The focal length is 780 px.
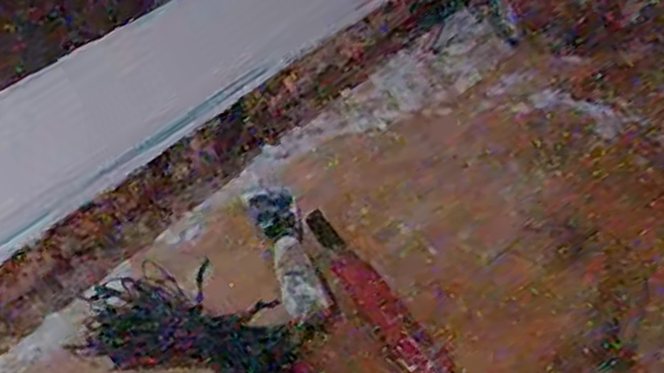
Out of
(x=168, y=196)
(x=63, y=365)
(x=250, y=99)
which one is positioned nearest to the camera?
(x=63, y=365)

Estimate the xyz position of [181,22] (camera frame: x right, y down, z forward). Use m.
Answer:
(-0.137, -0.147, 0.712)

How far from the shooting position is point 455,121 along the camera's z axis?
75.2cm

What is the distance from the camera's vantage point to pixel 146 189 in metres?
0.66

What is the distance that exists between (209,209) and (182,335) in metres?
0.17

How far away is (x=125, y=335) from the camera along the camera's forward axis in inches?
20.91

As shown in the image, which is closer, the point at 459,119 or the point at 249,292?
the point at 249,292

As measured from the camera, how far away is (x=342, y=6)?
2.464ft

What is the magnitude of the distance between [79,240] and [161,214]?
0.304 ft

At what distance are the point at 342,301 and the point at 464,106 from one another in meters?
0.29

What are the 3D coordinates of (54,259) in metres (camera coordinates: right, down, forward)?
(-0.208, 0.054, 0.571)

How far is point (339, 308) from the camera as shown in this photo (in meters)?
0.55

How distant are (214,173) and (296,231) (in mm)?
117

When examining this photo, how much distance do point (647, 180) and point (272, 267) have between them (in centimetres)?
26.5

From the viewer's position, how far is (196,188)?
27.16 inches

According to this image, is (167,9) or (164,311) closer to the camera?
(164,311)

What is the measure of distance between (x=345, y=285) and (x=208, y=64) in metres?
0.27

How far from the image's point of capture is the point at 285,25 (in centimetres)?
72.0

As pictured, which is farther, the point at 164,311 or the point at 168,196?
the point at 168,196

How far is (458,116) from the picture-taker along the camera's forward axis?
75.8 centimetres

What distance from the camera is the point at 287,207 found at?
659 millimetres

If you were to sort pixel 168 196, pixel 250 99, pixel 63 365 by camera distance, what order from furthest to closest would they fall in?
pixel 250 99 > pixel 168 196 > pixel 63 365

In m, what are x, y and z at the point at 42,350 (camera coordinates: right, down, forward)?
(-0.204, 0.115, 0.530)
